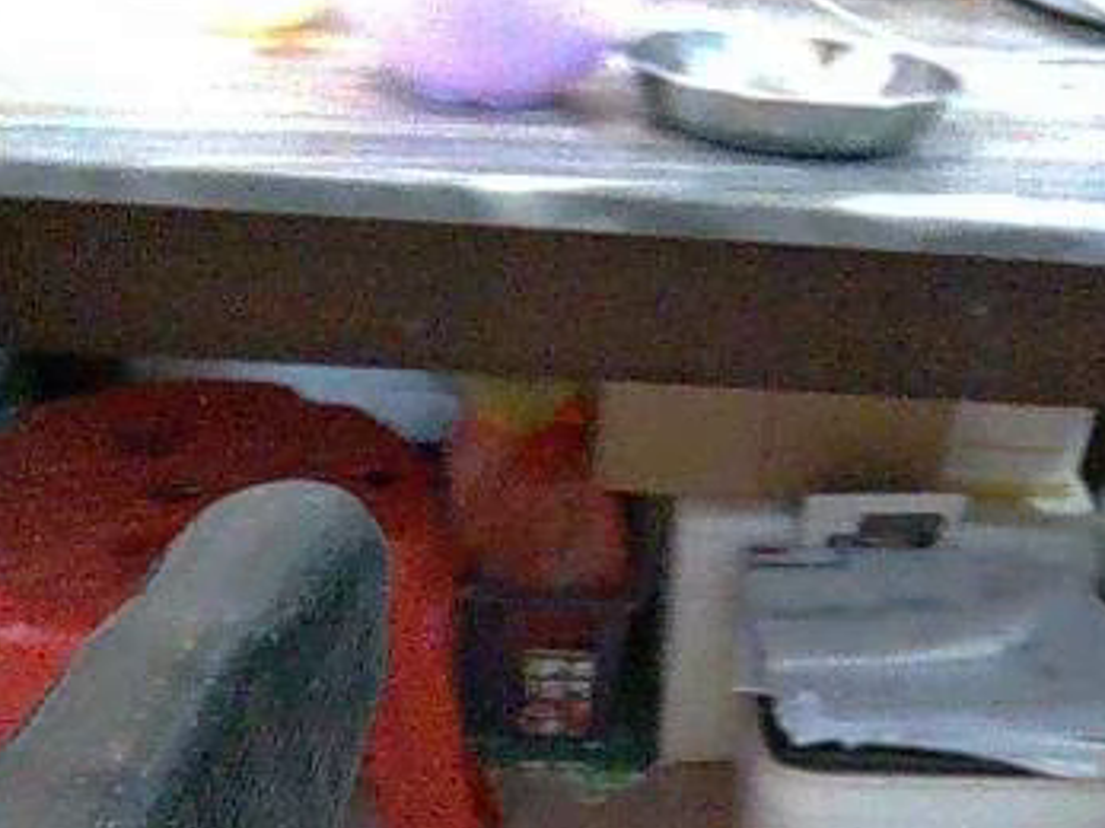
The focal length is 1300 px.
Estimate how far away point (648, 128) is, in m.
0.567
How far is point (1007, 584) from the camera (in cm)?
107.6
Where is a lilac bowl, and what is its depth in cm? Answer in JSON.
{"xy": [491, 17], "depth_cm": 53.2}
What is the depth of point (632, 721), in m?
1.247
